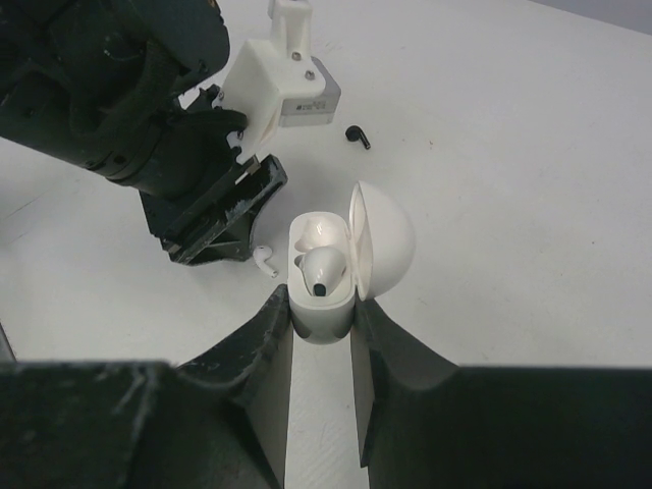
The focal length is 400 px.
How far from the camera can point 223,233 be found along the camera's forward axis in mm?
289

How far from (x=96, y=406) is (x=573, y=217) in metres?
0.377

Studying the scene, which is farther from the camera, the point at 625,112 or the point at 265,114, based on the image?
the point at 625,112

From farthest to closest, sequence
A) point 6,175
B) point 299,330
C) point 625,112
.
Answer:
point 6,175, point 625,112, point 299,330

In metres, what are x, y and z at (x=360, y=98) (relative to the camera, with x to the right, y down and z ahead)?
(0.037, -0.171, 0.454)

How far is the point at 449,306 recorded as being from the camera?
0.995ft

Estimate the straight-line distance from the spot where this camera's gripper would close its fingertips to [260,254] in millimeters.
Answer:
209

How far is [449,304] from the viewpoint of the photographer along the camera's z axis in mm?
304

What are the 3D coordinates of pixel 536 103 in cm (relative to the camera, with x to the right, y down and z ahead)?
(22.0, -15.1, 41.3)

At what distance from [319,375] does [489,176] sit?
0.777ft

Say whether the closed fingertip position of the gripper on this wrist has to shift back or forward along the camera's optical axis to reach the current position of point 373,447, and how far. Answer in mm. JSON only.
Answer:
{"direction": "back", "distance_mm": 65}

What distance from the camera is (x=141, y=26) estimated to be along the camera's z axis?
14.0 centimetres

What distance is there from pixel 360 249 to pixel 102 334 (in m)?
0.298

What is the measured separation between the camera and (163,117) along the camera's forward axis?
0.712ft

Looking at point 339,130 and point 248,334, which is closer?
point 248,334

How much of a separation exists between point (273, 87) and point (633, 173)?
0.331m

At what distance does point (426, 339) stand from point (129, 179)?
224 mm

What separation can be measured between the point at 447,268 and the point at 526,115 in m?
0.204

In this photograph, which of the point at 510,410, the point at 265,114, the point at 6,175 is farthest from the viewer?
the point at 6,175

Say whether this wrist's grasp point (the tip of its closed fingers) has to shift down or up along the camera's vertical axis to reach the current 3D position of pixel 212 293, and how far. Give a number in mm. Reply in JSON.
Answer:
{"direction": "down", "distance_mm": 22}

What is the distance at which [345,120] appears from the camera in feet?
1.429

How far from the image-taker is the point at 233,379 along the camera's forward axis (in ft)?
0.219

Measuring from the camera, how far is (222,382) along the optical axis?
65 millimetres

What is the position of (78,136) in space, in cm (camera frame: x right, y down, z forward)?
(-11.6, -5.2, 18.4)

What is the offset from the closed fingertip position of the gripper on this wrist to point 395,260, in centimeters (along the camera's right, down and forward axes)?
(2.1, -1.4, -3.8)

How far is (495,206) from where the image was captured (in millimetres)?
348

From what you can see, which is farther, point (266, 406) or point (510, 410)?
point (266, 406)
